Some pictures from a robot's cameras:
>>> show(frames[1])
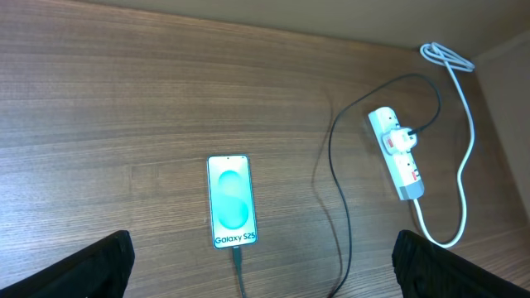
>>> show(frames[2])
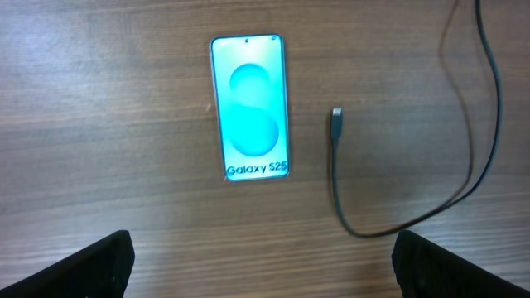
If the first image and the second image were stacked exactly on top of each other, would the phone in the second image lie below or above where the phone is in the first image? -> above
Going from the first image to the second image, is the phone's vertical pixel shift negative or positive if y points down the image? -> negative
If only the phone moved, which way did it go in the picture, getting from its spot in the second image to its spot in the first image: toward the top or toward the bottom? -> toward the bottom
